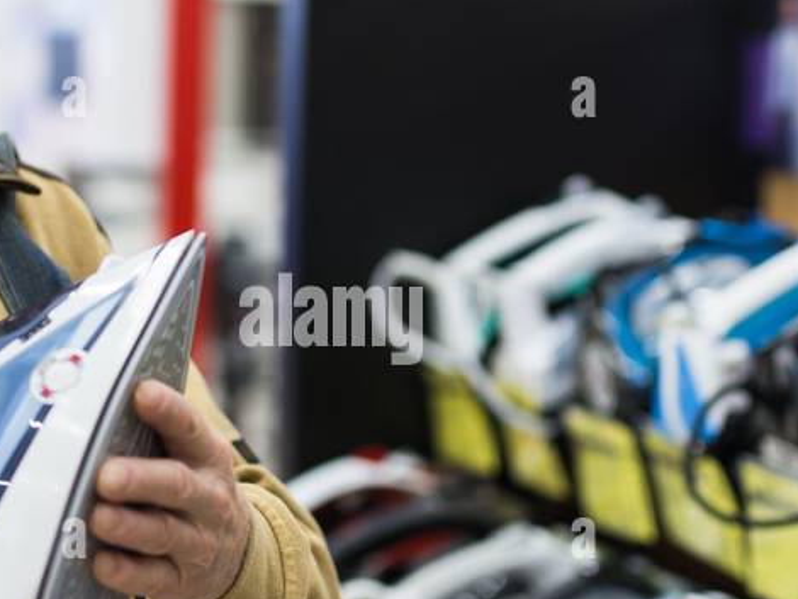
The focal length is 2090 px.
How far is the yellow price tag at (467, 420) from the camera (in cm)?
294.5
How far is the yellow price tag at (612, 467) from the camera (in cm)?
251.8
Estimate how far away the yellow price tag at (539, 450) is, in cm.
270.9
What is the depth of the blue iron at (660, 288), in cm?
247.5
